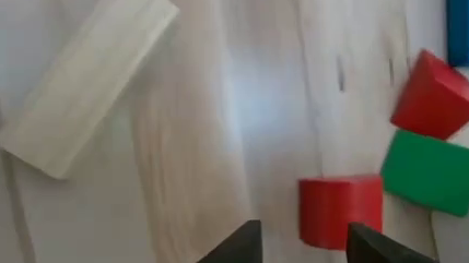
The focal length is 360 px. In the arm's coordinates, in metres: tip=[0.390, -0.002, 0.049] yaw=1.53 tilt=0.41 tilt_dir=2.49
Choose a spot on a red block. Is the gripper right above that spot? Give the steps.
Red block: at (340, 208)
Where the gripper would land: (269, 213)
Gap right in the picture ≈ 0.025 m
Gap up in the picture ≈ 0.004 m
Picture right, in the arm's axes = (cos(yaw), sin(yaw)) = (cos(1.53), sin(1.53)) = (0.041, 0.999)
Picture up, in the arm's axes = (-sin(yaw), cos(yaw)) = (-0.999, 0.041)
Move = gap right · picture right + gap up · picture up = 0.025 · (0.041, 0.999) + 0.004 · (-0.999, 0.041) = (-0.003, 0.025) m
Target = tip + move = (0.390, -0.002) + (-0.003, 0.025) = (0.387, 0.023) m
Length of the move = √((-0.003)² + 0.025²) = 0.025 m
Lined up (within 0.02 m)? 0.025 ≥ 0.02, so no
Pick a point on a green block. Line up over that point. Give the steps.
Green block: at (433, 171)
Where the gripper would land: (269, 213)
Gap right in the picture ≈ 0.071 m
Gap up in the picture ≈ 0.019 m
Picture right, in the arm's axes = (cos(yaw), sin(yaw)) = (cos(1.53), sin(1.53)) = (0.041, 0.999)
Picture up, in the arm's axes = (-sin(yaw), cos(yaw)) = (-0.999, 0.041)
Move = gap right · picture right + gap up · picture up = 0.071 · (0.041, 0.999) + 0.019 · (-0.999, 0.041) = (-0.016, 0.072) m
Target = tip + move = (0.390, -0.002) + (-0.016, 0.072) = (0.374, 0.070) m
Length of the move = √((-0.016)² + 0.072²) = 0.074 m
Lined up before moving (within 0.02 m)? 0.074 ≥ 0.02, so no
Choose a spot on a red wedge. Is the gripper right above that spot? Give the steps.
Red wedge: at (435, 95)
Where the gripper would land: (269, 213)
Gap right in the picture ≈ 0.071 m
Gap up in the picture ≈ 0.053 m
Picture right, in the arm's axes = (cos(yaw), sin(yaw)) = (cos(1.53), sin(1.53)) = (0.041, 0.999)
Picture up, in the arm's axes = (-sin(yaw), cos(yaw)) = (-0.999, 0.041)
Move = gap right · picture right + gap up · picture up = 0.071 · (0.041, 0.999) + 0.053 · (-0.999, 0.041) = (-0.050, 0.073) m
Target = tip + move = (0.390, -0.002) + (-0.050, 0.073) = (0.340, 0.071) m
Length of the move = √((-0.050)² + 0.073²) = 0.088 m
Lined up (within 0.02 m)? 0.088 ≥ 0.02, so no
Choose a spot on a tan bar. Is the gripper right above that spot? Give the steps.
Tan bar: at (89, 76)
Where the gripper would land: (269, 213)
Gap right in the picture ≈ -0.069 m
Gap up in the picture ≈ 0.052 m
Picture right, in the arm's axes = (cos(yaw), sin(yaw)) = (cos(1.53), sin(1.53)) = (0.041, 0.999)
Picture up, in the arm's axes = (-sin(yaw), cos(yaw)) = (-0.999, 0.041)
Move = gap right · picture right + gap up · picture up = -0.069 · (0.041, 0.999) + 0.052 · (-0.999, 0.041) = (-0.055, -0.067) m
Target = tip + move = (0.390, -0.002) + (-0.055, -0.067) = (0.335, -0.069) m
Length of the move = √((-0.055)² + (-0.067)²) = 0.087 m
Lined up (within 0.02 m)? 0.087 ≥ 0.02, so no
